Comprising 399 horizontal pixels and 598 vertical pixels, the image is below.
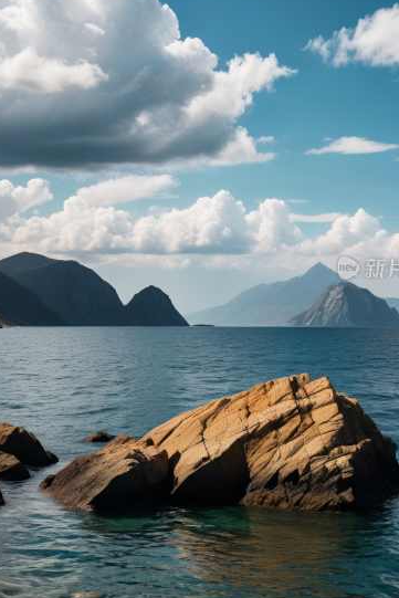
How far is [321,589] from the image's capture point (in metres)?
13.4

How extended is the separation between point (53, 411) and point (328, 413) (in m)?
28.9

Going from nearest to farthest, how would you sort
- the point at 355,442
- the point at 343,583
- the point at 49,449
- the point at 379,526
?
1. the point at 343,583
2. the point at 379,526
3. the point at 355,442
4. the point at 49,449

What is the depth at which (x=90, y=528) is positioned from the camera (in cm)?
1859

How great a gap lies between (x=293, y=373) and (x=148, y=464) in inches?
1983

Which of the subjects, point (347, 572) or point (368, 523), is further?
point (368, 523)

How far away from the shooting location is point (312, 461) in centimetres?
2074

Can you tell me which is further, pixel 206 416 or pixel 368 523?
pixel 206 416

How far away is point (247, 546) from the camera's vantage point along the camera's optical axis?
16.5 m

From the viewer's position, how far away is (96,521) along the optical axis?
1953cm

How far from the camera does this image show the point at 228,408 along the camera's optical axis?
24922 millimetres

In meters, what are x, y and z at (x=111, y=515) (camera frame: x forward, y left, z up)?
(20.26, 3.22, -7.98)

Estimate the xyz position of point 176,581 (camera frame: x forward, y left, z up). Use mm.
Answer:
(13995, 572, -7169)

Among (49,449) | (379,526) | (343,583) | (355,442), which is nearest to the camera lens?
(343,583)

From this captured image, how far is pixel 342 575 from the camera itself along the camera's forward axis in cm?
1434

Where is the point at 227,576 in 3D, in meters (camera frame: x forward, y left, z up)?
(14.26, -0.73, -7.19)

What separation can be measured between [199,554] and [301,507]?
5763 mm

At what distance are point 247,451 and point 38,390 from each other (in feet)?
132

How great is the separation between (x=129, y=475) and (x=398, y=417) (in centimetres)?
2529

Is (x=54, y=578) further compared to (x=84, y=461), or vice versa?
(x=84, y=461)

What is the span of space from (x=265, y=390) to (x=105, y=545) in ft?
34.5

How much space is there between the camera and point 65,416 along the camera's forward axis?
1688 inches

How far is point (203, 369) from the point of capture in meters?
79.2
